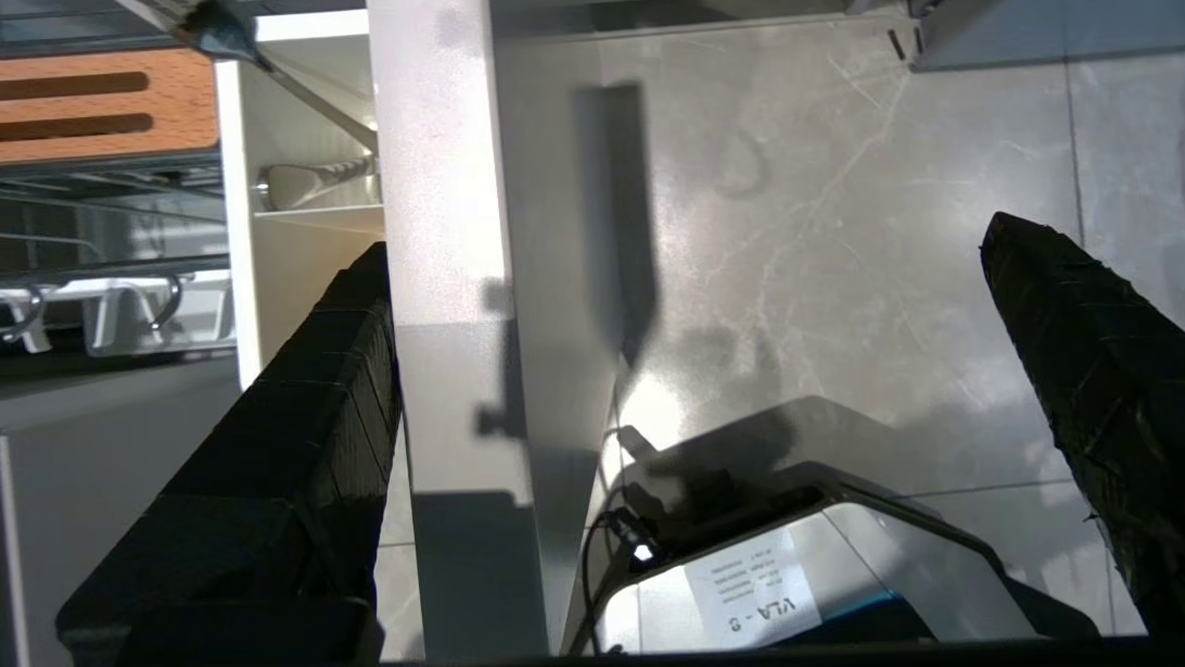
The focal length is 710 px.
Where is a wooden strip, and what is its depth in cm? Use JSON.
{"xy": [78, 103], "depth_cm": 28.7}
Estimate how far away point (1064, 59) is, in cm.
84.1
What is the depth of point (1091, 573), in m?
0.869
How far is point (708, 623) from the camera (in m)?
0.626
